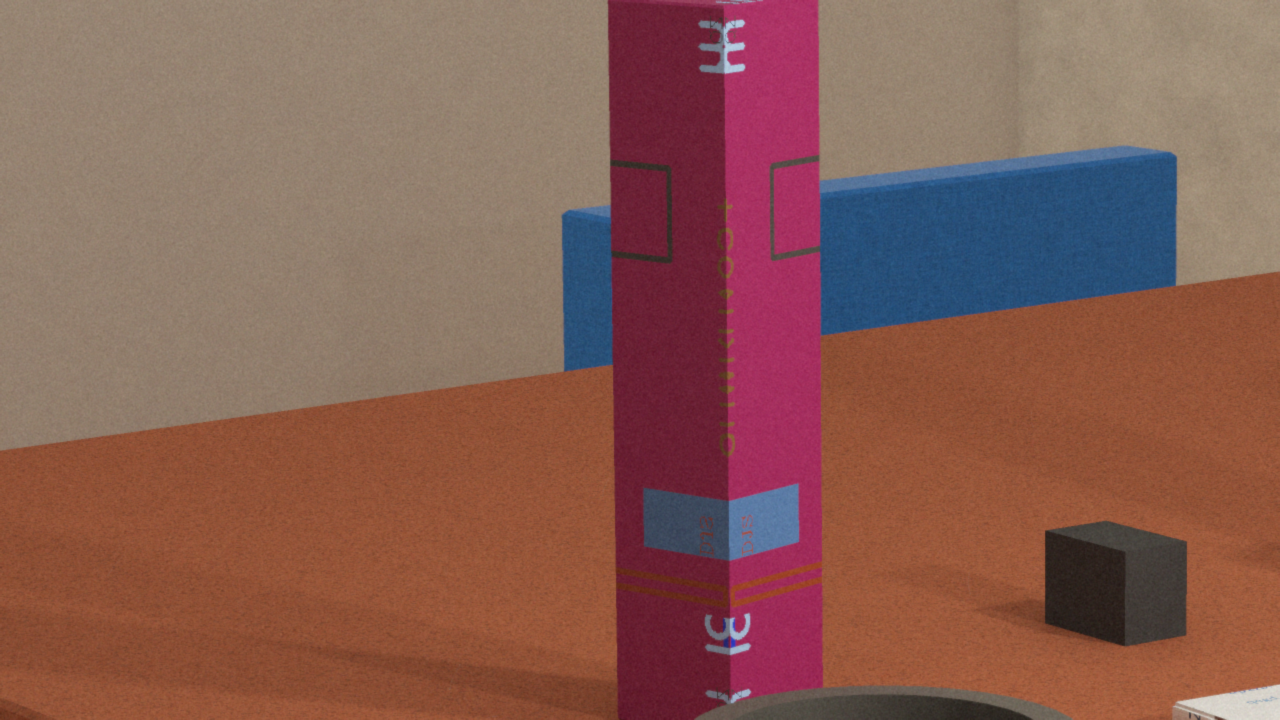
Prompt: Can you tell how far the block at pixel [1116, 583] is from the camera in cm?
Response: Looks like 140 centimeters.

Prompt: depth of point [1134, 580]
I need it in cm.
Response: Depth: 140 centimeters.

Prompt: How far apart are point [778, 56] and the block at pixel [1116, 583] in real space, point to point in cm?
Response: Approximately 22 centimeters.

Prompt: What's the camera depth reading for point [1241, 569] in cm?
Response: Somewhere near 150 centimeters.

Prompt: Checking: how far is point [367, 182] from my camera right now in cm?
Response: Around 489 centimeters.

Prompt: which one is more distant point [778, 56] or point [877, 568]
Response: Point [877, 568] is the more distant one.

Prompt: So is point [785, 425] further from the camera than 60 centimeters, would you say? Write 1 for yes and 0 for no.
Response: 1

